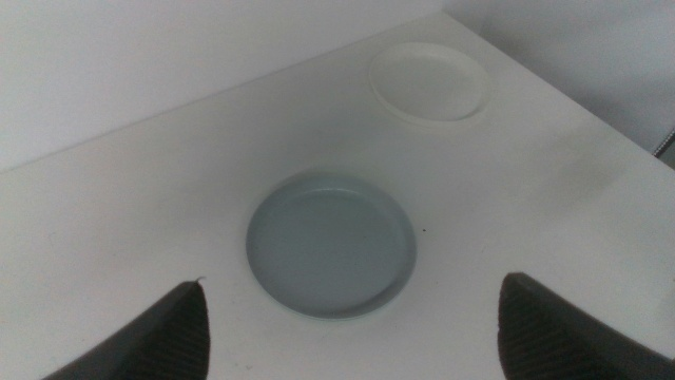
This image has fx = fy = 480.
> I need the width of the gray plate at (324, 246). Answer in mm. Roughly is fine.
The gray plate at (324, 246): about 184 mm.
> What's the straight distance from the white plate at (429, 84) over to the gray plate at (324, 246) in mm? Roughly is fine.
Best guess: 334 mm.
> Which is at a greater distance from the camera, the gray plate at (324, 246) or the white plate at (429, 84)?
The white plate.
